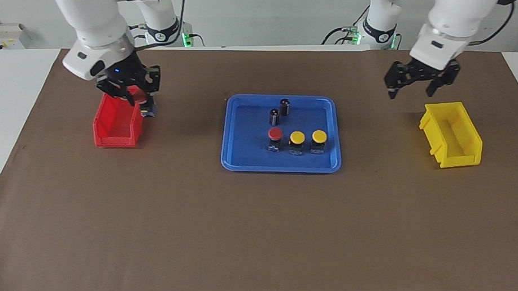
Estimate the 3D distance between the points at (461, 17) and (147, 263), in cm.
83.4
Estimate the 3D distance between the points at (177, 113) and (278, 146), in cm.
33.6
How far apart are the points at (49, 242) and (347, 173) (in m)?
0.775
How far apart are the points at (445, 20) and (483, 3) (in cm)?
5.9
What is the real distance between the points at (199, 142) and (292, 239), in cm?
38.3
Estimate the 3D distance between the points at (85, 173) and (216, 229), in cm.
40.0
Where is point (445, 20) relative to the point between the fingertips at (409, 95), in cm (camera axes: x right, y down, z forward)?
-2.7, -11.3, -21.8
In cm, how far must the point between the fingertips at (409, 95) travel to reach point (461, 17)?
25.4
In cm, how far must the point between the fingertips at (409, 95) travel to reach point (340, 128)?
28.1
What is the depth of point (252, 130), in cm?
104.4
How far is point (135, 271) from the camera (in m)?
0.810
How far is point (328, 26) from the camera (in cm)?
194.9
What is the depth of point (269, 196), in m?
0.924
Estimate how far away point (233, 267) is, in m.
0.821
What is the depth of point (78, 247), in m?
0.840
